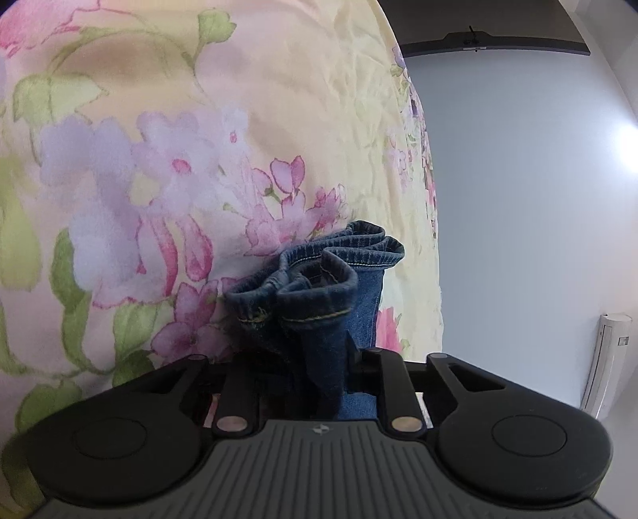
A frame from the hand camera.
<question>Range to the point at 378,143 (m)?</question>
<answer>around 0.295 metres</answer>
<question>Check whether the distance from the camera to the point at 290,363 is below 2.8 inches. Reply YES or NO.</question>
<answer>NO</answer>
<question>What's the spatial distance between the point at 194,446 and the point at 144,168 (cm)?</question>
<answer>around 7.3 centimetres</answer>
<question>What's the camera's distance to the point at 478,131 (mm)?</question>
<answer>around 1628 millimetres</answer>
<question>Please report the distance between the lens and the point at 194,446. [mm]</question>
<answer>around 49 millimetres</answer>
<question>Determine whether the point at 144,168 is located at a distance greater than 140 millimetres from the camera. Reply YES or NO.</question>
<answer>NO</answer>
